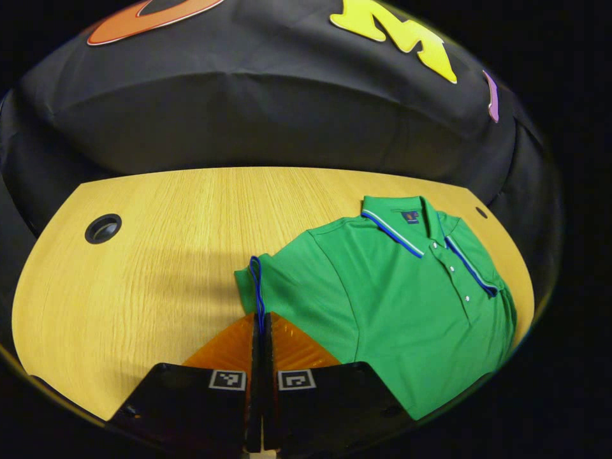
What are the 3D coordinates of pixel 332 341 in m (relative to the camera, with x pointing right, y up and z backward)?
(0.024, -0.093, -0.130)

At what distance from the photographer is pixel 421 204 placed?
0.310 meters

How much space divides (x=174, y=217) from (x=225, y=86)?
0.207 metres

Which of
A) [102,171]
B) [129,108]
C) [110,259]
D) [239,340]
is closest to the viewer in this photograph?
[239,340]

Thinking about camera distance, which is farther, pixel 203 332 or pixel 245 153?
pixel 245 153

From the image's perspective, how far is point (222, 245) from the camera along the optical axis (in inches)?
6.65

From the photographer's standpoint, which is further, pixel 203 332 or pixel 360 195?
pixel 360 195

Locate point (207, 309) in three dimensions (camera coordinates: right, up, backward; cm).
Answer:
(-6.7, -6.5, -12.1)

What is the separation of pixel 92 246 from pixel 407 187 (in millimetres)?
502

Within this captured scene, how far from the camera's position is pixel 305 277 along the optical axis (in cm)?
16.9

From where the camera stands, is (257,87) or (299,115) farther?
(299,115)

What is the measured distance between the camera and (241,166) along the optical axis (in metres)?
0.302

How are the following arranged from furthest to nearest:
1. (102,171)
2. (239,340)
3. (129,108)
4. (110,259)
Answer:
1. (102,171)
2. (129,108)
3. (110,259)
4. (239,340)

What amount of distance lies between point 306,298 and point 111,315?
156 mm

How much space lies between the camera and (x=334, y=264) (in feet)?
0.616

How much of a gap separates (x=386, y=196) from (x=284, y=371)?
0.314 metres

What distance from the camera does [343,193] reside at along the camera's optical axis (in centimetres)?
28.7

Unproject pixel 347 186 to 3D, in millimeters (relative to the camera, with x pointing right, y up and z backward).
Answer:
(66, 75, -307)

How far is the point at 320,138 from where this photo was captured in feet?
0.995

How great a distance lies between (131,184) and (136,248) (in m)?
0.150

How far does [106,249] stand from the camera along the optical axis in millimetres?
123

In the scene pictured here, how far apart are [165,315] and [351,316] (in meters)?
0.143

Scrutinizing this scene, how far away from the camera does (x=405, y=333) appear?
0.140 metres
